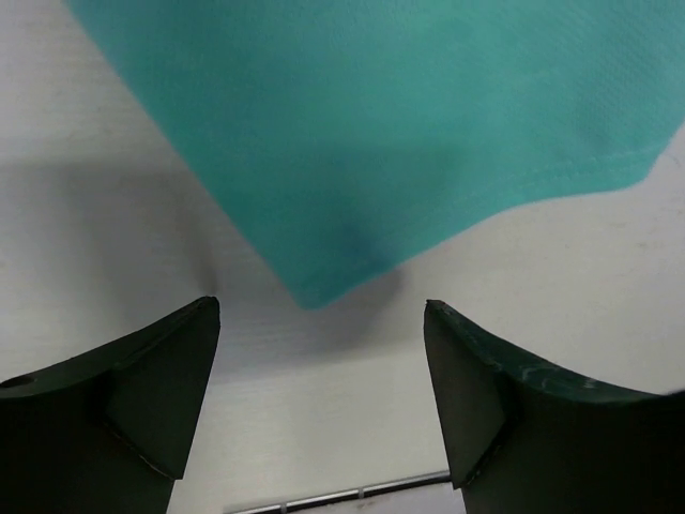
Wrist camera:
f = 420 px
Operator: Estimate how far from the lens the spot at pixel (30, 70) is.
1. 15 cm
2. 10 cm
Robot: 2. 10 cm
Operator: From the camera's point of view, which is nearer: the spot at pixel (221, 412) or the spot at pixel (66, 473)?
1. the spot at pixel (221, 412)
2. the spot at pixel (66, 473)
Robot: 2. the spot at pixel (66, 473)
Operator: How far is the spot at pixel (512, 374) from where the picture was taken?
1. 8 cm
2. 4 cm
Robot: 1. 8 cm
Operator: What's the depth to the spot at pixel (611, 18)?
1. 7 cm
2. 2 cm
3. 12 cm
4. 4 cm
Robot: 3. 12 cm
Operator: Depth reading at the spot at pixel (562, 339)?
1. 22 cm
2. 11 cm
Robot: 1. 22 cm
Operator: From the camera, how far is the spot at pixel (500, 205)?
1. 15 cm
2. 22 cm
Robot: 1. 15 cm
